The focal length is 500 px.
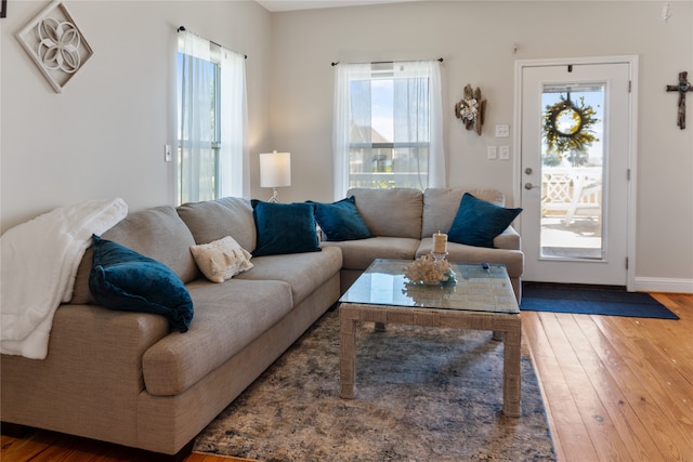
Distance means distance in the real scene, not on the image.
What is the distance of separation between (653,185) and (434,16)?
2.50 metres

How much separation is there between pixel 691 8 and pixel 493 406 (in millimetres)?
4016

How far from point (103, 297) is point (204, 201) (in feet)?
5.38

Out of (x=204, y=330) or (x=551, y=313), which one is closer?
(x=204, y=330)

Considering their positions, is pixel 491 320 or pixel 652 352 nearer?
pixel 491 320

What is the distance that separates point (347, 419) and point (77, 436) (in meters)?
1.11

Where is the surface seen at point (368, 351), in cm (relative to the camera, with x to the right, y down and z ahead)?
(13, 71, 295)

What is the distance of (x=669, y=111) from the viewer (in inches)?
170

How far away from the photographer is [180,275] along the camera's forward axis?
8.86 ft

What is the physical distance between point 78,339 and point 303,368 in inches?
47.4

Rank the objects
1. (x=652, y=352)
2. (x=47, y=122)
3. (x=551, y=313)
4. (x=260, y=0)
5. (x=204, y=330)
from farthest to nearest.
(x=260, y=0) → (x=551, y=313) → (x=652, y=352) → (x=47, y=122) → (x=204, y=330)

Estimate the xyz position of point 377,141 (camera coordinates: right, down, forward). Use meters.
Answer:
(0.30, -0.88, 4.85)

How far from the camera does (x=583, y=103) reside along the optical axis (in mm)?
4484

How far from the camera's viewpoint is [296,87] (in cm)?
503

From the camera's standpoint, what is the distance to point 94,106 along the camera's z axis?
273 centimetres

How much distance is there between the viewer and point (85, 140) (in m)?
2.67

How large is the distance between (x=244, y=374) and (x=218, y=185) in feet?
7.03

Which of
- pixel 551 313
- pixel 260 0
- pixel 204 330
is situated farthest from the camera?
pixel 260 0

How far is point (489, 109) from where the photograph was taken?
462 centimetres

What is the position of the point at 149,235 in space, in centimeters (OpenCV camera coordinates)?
(-101, 2, 255)

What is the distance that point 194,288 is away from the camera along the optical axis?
8.59 feet

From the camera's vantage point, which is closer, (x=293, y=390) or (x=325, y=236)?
(x=293, y=390)

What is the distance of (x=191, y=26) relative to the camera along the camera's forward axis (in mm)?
3582
